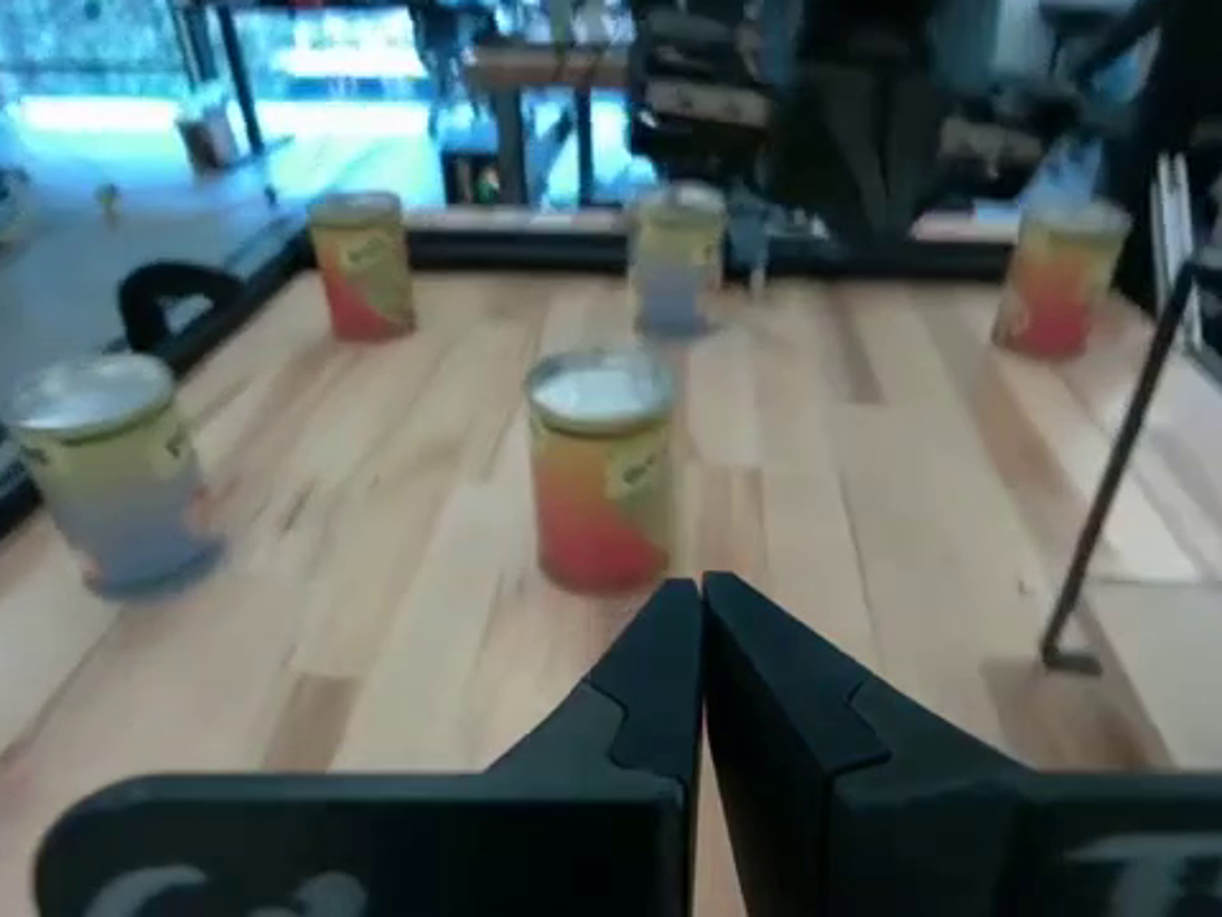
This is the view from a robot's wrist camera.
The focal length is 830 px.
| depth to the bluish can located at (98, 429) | 34 cm |
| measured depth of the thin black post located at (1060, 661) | 36 cm |
